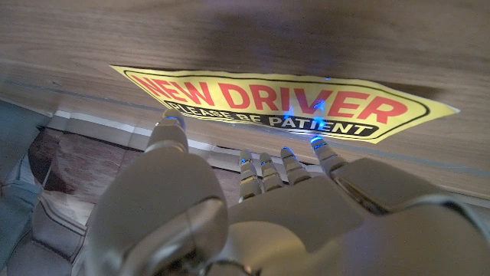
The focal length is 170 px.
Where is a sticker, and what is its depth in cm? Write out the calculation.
Pixel: (349, 110)
Edge pixels: (132, 81), (430, 119)
Apparent size = sqrt((430 - 132)^2 + (119 - 81)^2) = 300 px
Actual size: about 26.3 cm
Depth = focal length * actual size / apparent size = 170 * 26.3 / 300 = 14.9 cm
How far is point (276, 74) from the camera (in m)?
0.117
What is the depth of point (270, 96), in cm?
14.5
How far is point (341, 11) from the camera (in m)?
0.071
